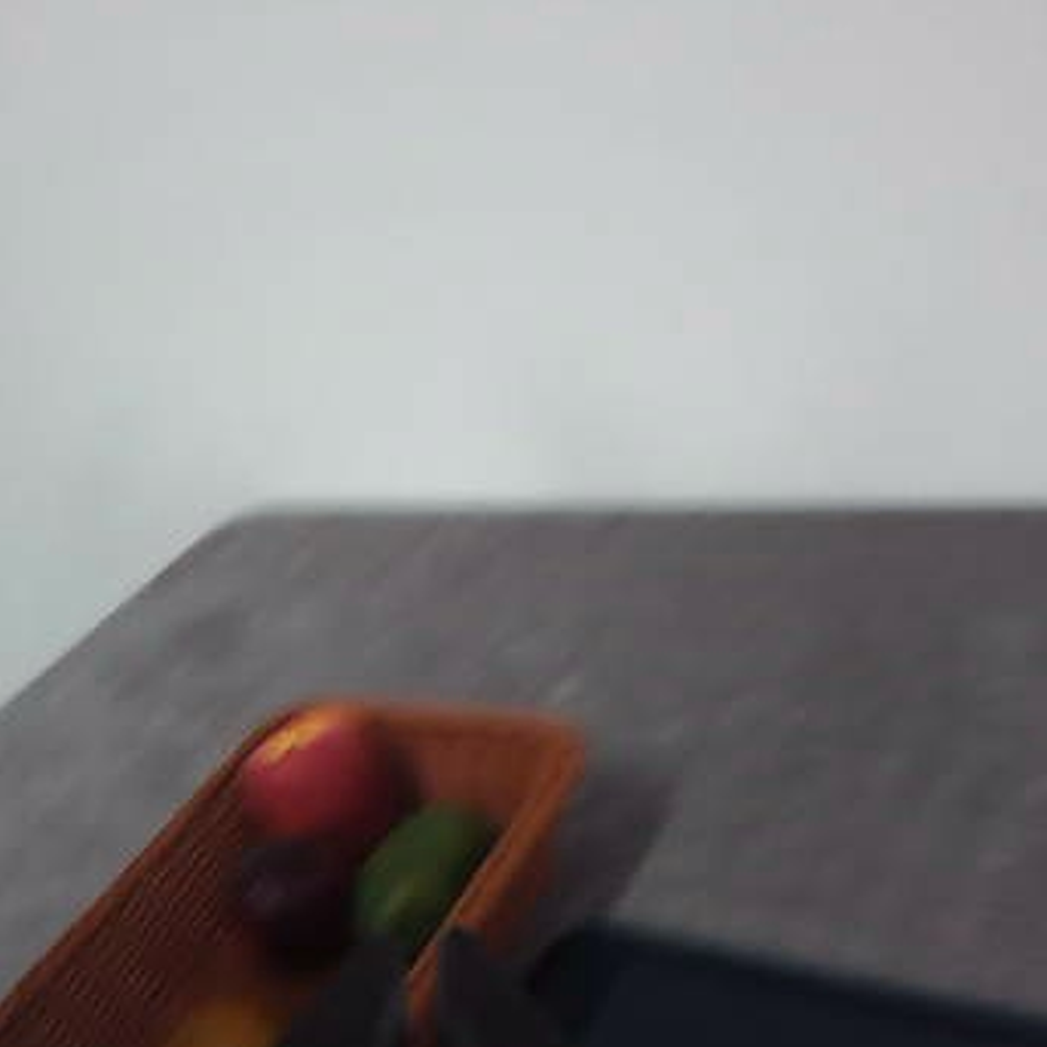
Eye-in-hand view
If this photo were printed as a transparency, would the dark purple fruit at <298, 883> appear on the left or right when viewed face-down?
A. right B. left
A.
Right or left: which direction should I push the red apple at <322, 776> to widen its gap from the photo's centre line?
A. left B. right
A.
If the hand sits mid-frame, which side of it, left or right, has less room to spare because of the red apple?
A. left B. right
A.
